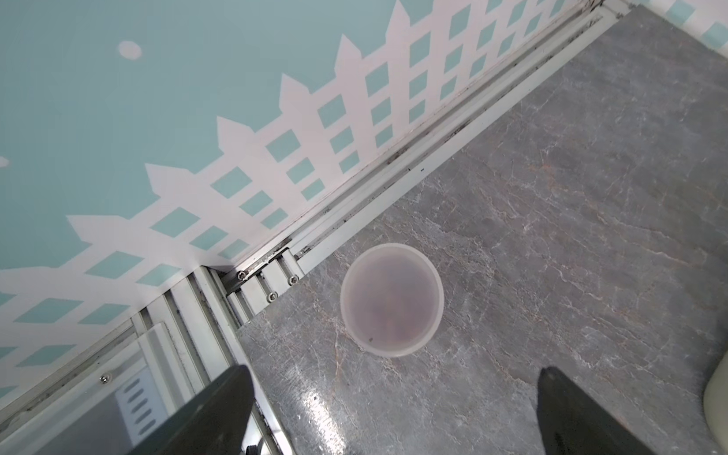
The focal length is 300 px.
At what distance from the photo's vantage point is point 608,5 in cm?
42.5

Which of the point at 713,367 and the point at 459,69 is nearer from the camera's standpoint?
the point at 713,367

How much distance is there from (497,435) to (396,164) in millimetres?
302

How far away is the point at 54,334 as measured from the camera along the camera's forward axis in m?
0.311

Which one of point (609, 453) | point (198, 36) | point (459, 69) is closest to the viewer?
point (609, 453)

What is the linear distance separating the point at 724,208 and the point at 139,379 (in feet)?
2.203

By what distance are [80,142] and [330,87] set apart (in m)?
0.185

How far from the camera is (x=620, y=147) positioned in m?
0.340

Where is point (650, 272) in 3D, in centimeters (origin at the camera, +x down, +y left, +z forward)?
(4.6, -31.1, 29.5)

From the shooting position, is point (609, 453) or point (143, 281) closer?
point (609, 453)

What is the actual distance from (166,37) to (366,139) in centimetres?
23.6

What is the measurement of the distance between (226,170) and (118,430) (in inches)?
10.61

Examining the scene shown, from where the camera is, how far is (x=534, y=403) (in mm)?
279

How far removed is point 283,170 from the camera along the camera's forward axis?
0.331 meters

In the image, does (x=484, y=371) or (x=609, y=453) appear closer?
(x=609, y=453)

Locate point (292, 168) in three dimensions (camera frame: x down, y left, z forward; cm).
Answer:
(-6.2, 7.8, 33.7)

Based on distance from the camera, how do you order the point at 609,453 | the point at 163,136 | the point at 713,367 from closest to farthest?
the point at 609,453
the point at 163,136
the point at 713,367

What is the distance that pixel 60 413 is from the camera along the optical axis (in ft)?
1.118

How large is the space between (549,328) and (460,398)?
0.374 ft

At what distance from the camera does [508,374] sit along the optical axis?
0.289 m

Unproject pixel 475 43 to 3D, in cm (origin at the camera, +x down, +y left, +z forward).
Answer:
(-23.0, -14.9, 37.4)

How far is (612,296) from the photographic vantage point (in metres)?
0.294

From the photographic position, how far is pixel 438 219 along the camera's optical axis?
1.138 ft
